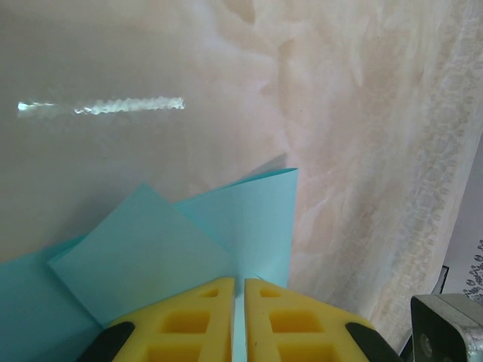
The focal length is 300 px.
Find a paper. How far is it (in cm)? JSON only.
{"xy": [145, 256], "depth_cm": 6.8}
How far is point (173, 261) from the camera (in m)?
0.07
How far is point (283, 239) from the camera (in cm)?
10.8
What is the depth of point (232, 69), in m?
0.07
